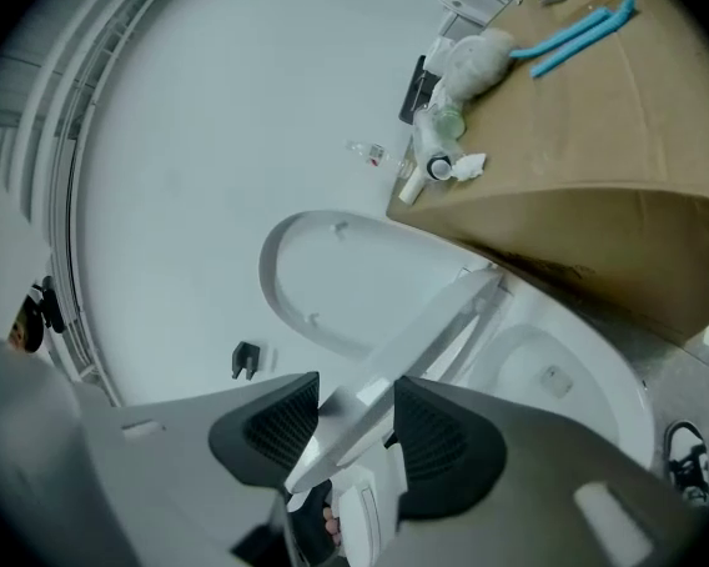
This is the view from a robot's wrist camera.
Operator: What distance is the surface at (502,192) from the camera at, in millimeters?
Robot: 164 millimeters
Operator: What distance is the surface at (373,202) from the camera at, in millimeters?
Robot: 652 millimeters
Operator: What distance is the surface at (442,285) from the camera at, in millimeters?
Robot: 447 millimeters
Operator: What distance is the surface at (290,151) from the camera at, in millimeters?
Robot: 579 millimeters
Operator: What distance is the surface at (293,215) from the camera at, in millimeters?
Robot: 417 millimeters
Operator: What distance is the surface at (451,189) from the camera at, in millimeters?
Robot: 279 millimeters
